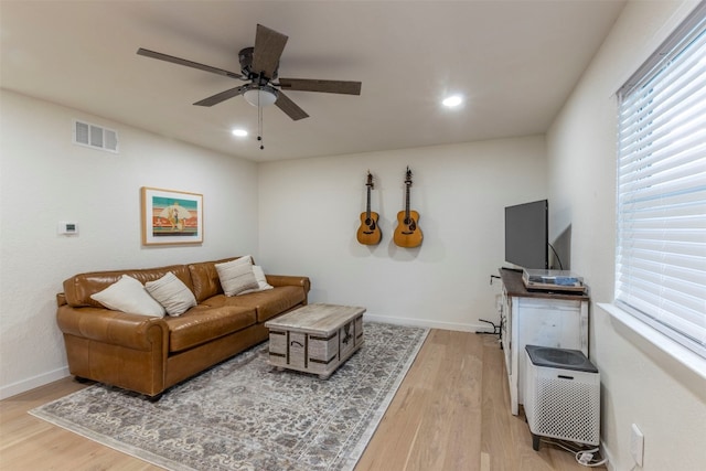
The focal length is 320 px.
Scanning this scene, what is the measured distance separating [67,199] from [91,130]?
2.16ft

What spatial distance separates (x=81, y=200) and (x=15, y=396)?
160 cm

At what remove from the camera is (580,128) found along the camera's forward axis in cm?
215

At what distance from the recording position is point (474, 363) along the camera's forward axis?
2932 millimetres

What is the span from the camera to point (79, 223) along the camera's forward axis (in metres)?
2.82

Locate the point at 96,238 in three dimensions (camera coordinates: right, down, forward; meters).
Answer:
(-2.38, 0.03, 2.95)

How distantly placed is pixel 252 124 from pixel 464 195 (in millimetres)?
2513

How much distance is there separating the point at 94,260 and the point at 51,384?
41.0 inches

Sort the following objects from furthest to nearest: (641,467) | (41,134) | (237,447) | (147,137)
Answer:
(147,137)
(41,134)
(237,447)
(641,467)

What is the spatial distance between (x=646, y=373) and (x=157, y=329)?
2.76 metres

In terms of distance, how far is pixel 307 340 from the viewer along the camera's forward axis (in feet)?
8.63

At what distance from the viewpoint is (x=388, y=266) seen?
4188 mm

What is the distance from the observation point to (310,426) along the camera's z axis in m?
2.01

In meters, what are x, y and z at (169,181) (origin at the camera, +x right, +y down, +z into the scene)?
(-2.09, -0.62, 3.62)

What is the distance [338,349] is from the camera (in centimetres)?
276

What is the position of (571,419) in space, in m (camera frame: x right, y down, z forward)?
(1.17, 0.99, 1.70)

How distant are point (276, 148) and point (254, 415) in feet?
10.0

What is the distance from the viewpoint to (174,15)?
61.7 inches

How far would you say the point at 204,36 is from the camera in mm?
1734

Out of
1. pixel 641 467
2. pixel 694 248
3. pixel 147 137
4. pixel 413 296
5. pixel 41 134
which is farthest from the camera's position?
pixel 413 296

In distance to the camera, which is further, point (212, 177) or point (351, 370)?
point (212, 177)

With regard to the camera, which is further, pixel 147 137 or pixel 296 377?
pixel 147 137
